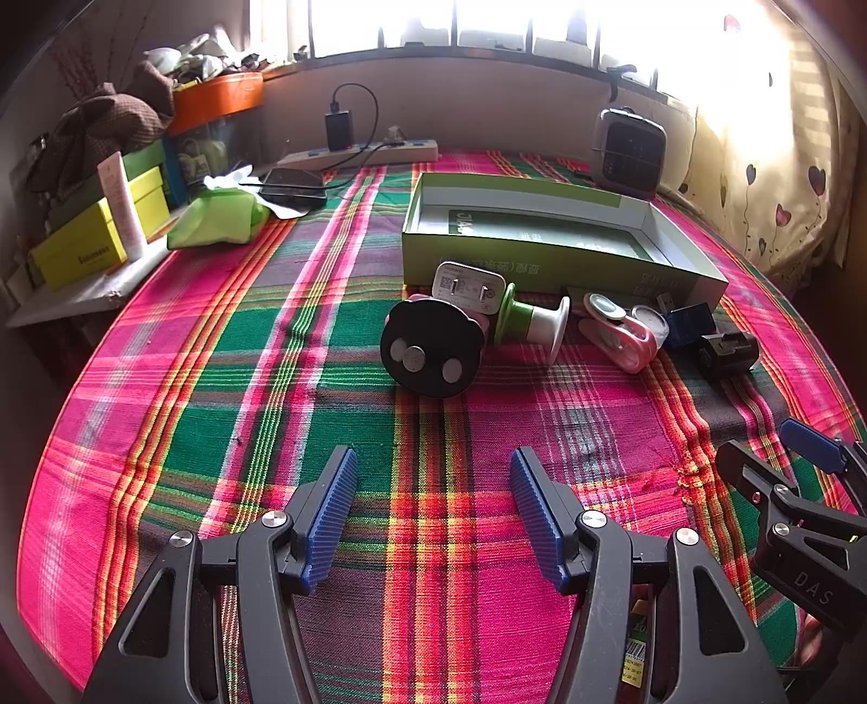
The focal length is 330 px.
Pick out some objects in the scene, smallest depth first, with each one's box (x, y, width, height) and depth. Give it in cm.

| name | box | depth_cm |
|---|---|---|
| pink plastic clip | [579, 294, 79, 80] | 14.7 |
| green plastic packet | [166, 188, 103, 62] | 23.7 |
| green cardboard box | [402, 173, 326, 137] | 25.3 |
| black speaker | [591, 108, 76, 91] | 34.5 |
| white power strip | [276, 140, 163, 31] | 42.7 |

